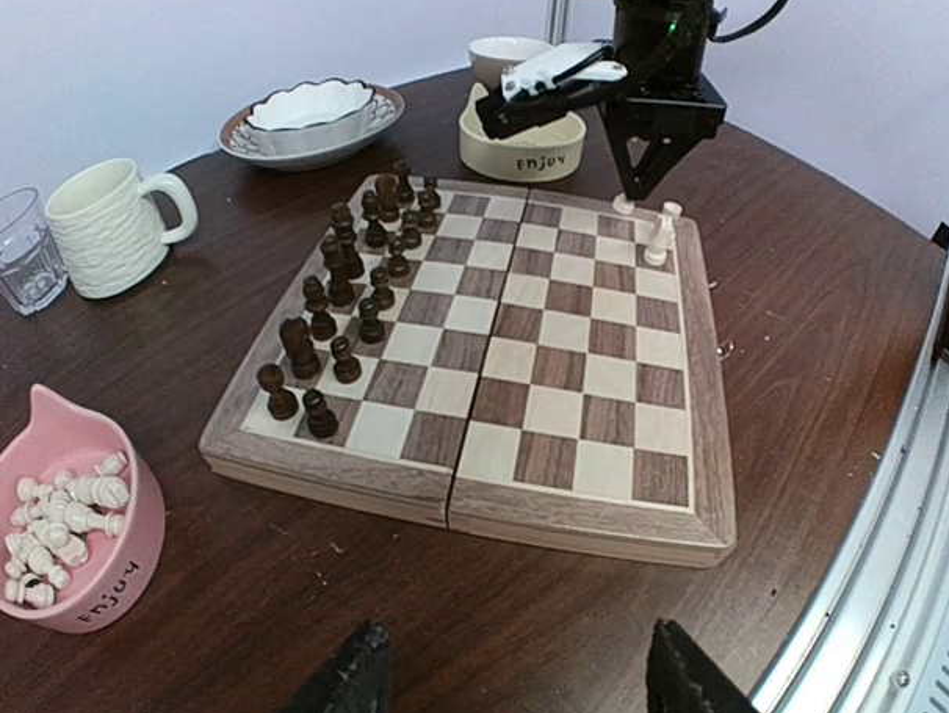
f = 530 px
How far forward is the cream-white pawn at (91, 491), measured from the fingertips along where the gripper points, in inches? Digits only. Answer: 4.2
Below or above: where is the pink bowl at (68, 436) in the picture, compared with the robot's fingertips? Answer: above
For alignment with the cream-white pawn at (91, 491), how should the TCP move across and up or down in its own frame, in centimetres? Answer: 23.0 left and 5.9 down
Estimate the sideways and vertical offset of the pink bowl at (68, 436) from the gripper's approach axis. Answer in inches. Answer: 10.7 left and 1.8 down
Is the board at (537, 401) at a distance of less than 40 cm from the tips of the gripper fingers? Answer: yes
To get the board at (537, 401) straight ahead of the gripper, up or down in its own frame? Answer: down
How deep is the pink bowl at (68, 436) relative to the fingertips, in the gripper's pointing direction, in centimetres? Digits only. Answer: 13.6
